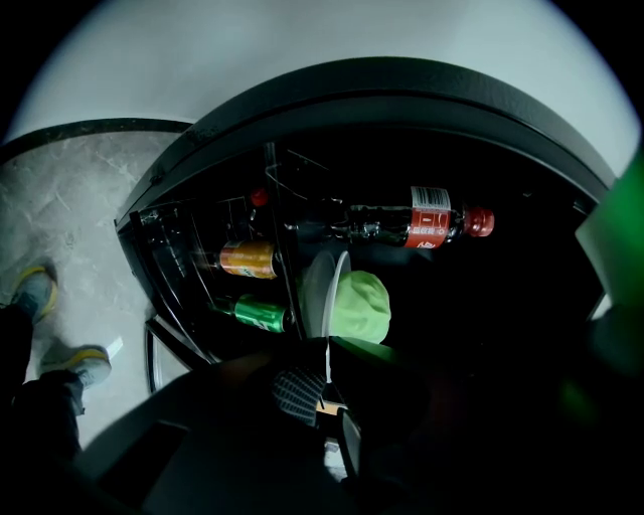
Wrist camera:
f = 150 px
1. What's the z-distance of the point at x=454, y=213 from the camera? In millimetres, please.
100
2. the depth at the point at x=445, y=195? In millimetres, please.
102
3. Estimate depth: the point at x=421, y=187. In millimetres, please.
108
